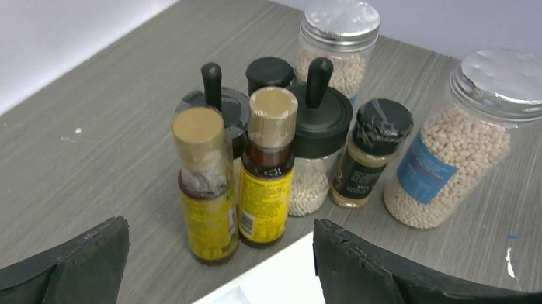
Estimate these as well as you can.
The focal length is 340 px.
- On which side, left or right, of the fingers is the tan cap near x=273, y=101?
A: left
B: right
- B
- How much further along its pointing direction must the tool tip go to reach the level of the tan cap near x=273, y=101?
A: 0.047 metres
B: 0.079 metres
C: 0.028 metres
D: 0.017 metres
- B
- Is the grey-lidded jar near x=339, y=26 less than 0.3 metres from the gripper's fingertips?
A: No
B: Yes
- B
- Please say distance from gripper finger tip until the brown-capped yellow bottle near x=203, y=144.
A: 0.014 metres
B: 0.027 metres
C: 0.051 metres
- C
